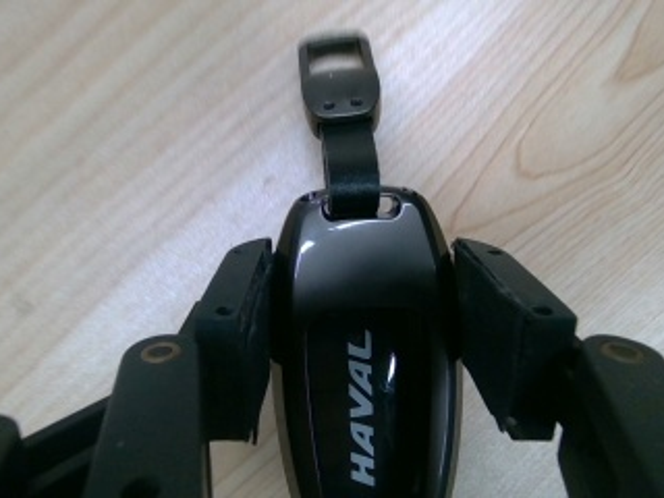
How far off is point (604,301) from whoever took this picture (cm)?
14 cm

Point to the key fob, then give the depth in cm.
(366,343), 9 cm

From the viewpoint of this shot, is point (364,23) under 29 cm away? Answer yes or no.
yes

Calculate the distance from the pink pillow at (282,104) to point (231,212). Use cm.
pink pillow not found

